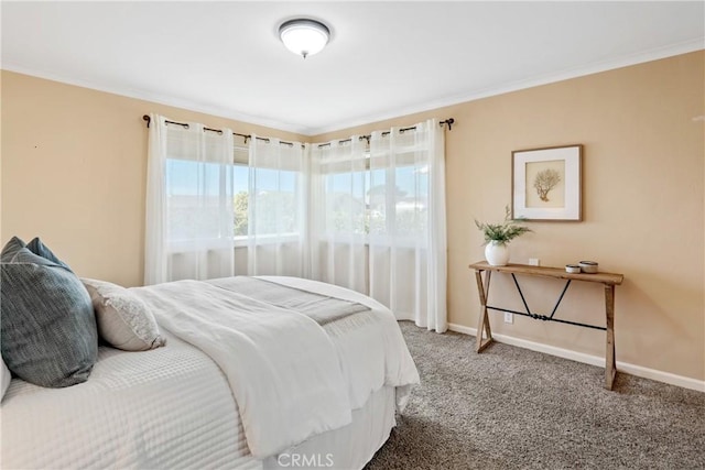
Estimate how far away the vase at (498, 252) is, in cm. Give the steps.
Endpoints: (496, 240), (496, 266)
Physical size ≈ 23.4 cm
Apparent size = 266 − 240 = 26 px
Focal length ≈ 350 px
Distance from the camera = focal length × physical size / apparent size = 350 × 23.4 / 26 = 315.0 cm
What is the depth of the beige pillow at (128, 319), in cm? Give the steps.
Endpoints: (81, 279), (165, 344)
Physical size ≈ 42.6 cm
Apparent size = √((165 − 81)² + (344 − 279)²) = 106 px
Distance from the camera = focal length × physical size / apparent size = 350 × 42.6 / 106 = 140.7 cm
